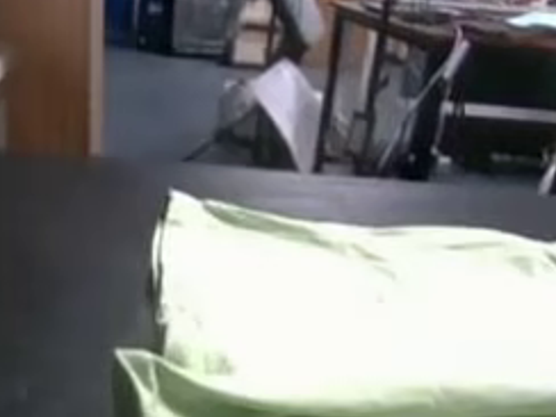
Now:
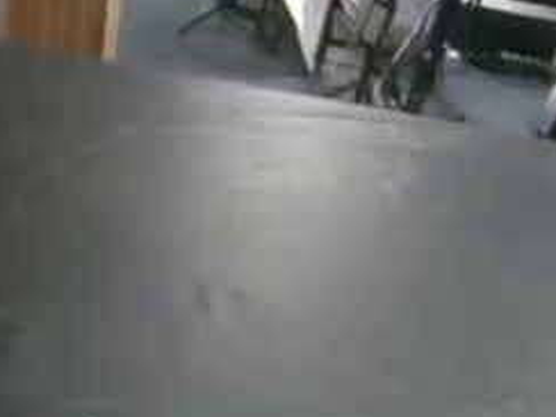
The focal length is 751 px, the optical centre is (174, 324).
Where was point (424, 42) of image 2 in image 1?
[406, 147]
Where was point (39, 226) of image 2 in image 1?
out of view
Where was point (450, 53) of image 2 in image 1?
[441, 159]
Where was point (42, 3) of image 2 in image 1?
[36, 135]
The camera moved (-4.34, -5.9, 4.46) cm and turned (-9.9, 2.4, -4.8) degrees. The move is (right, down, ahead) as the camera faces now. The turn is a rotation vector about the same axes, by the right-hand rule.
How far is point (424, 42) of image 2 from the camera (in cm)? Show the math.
In image 1: (406, 147)
Lens distortion: small
With the camera's turn undone = (406, 147) rotated by (9.9, -2.4, 4.8) degrees = (404, 26)
Shift in x = 404 - 424 = -20 px
Pixels from centre = 404 - 174 = 230 px
Depth = (focal length * move right - pixels from centre * move ahead) / shift = (751 * (-4.34) - 230 * 4.46) / (-20) = (-3259.34 - 1025.8) / (-20) = -4285.14 / (-20) = 214.3 cm
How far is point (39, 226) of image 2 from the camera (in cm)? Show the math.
In image 1: out of view, so can't triangulate
Depth ~ 33.9 cm
